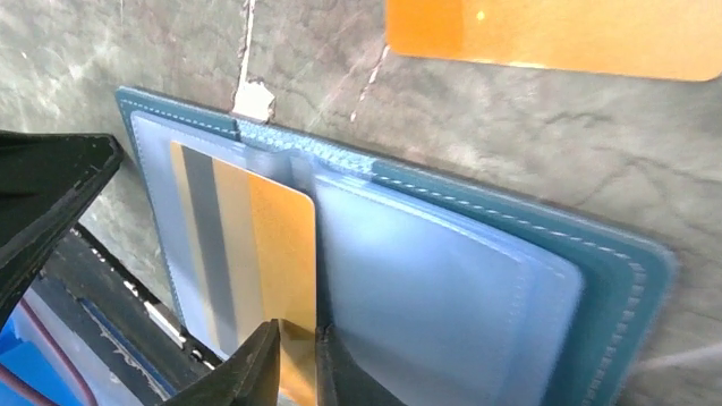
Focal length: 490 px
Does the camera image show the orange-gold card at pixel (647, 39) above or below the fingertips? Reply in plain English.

The orange-gold card at pixel (647, 39) appears above the fingertips in the camera image.

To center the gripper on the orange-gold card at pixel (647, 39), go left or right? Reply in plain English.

For alignment with the orange-gold card at pixel (647, 39), the direction of travel is right.

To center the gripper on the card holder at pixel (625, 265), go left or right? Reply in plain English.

For alignment with the card holder at pixel (625, 265), the direction of travel is right.

